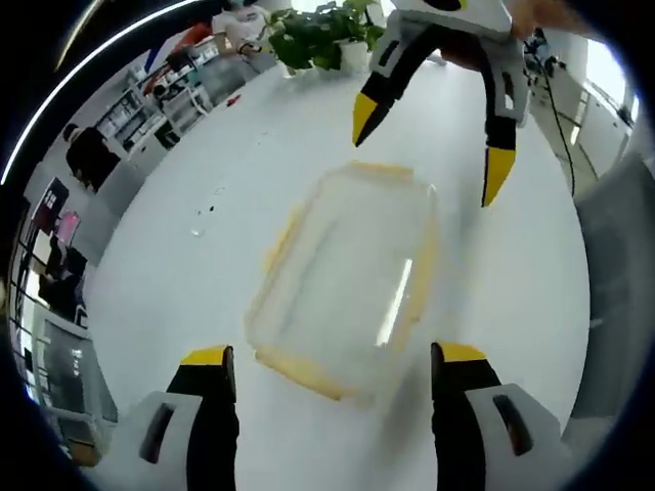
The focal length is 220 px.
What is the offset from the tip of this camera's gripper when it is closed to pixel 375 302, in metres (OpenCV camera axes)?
(0.043, 0.003, 0.075)

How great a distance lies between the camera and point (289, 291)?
0.745 ft

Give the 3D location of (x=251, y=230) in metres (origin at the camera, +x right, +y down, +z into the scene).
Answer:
(-0.112, -0.021, 0.284)

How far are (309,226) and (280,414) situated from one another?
21.6 centimetres

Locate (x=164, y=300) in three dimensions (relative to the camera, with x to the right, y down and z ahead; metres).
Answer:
(-0.277, 0.089, 0.269)

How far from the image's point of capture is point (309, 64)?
0.501 meters

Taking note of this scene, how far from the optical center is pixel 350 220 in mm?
252

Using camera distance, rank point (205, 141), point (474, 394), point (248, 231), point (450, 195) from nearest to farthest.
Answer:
1. point (474, 394)
2. point (450, 195)
3. point (248, 231)
4. point (205, 141)

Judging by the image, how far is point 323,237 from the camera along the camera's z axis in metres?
0.249

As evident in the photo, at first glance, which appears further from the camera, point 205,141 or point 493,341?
point 205,141

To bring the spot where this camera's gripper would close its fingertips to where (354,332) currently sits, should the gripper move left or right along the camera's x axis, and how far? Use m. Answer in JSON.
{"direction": "right", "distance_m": 0.023}

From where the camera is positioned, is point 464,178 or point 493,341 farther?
point 464,178

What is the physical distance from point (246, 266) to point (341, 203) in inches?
5.66

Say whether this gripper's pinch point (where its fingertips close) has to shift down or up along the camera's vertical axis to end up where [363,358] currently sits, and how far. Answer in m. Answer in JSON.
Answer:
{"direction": "down", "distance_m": 0.050}

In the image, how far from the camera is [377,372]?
16.6 centimetres

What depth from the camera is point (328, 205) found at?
0.890 ft

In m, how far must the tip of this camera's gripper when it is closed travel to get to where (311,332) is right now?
0.084

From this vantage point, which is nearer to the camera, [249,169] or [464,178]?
[464,178]

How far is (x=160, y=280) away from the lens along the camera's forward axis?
293 mm

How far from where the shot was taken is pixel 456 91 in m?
0.366

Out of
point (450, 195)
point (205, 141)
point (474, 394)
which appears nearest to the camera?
point (474, 394)

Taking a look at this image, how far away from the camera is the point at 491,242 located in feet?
0.635

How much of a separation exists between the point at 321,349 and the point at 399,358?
0.073 metres

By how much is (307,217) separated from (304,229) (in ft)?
0.060

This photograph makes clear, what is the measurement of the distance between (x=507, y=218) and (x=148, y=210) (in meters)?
0.781

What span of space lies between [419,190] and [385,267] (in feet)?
0.364

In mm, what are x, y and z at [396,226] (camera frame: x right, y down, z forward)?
(70, -22, 233)
